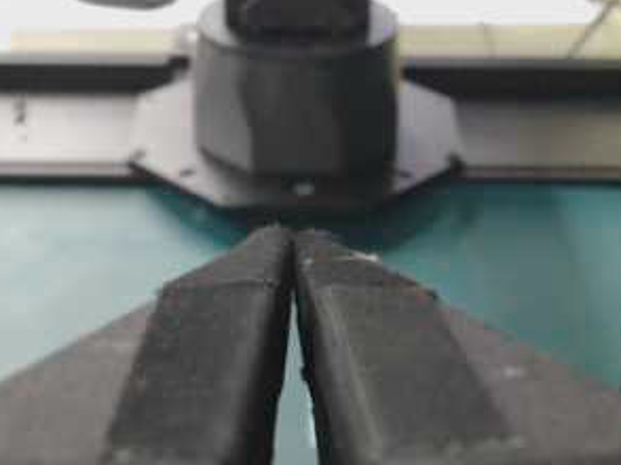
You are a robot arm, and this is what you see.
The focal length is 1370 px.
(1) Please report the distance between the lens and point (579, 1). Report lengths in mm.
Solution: That's 1117 millimeters.
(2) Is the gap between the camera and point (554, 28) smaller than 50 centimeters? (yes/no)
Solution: No.
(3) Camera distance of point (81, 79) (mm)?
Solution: Somewhere near 900 millimeters.
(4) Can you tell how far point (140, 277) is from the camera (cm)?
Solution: 70.8 centimeters.
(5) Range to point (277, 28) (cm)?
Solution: Looks like 69.9 centimeters.
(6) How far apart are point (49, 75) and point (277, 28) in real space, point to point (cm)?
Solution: approx 25.2 centimeters
